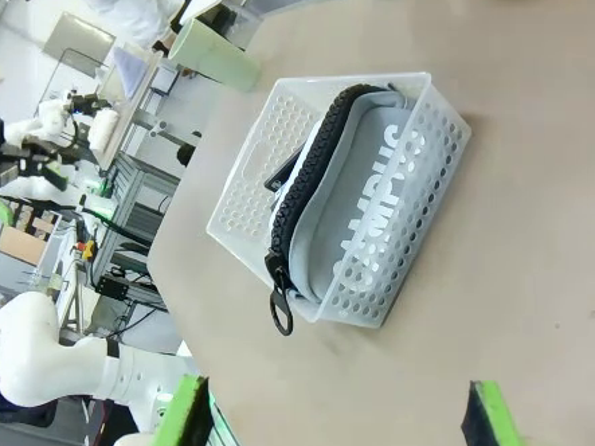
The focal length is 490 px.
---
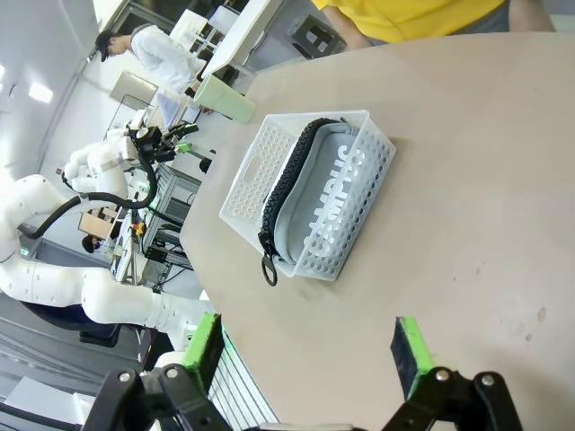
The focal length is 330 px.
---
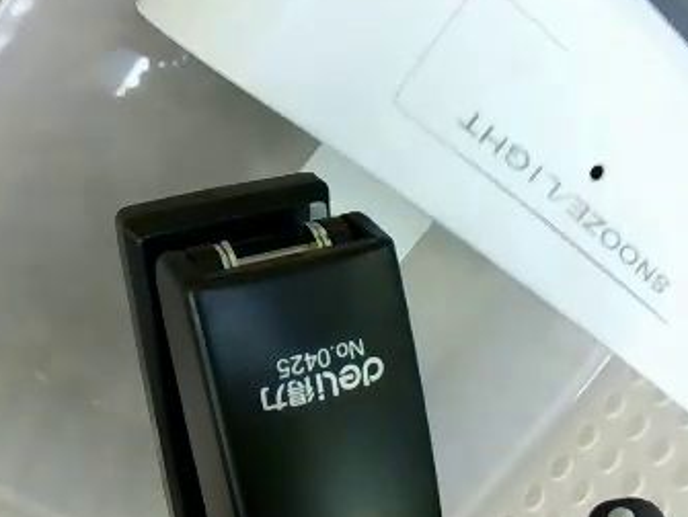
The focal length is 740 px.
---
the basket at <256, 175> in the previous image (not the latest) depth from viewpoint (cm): 61
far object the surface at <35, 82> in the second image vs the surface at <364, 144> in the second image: surface at <35, 82> in the second image
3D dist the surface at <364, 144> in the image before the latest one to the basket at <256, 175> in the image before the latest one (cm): 28
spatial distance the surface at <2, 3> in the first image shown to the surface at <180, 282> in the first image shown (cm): 420
